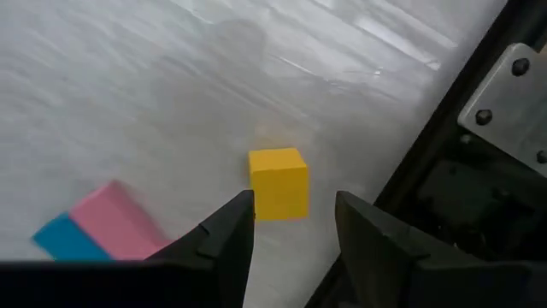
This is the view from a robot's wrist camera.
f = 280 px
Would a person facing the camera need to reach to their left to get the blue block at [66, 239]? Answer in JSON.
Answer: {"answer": "no"}
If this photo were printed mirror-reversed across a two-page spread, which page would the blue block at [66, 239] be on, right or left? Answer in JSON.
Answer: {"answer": "right"}
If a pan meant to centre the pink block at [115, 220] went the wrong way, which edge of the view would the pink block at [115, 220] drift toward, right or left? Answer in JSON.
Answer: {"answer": "left"}
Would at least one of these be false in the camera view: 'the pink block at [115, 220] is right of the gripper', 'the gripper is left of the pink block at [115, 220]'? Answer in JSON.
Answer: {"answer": "yes"}
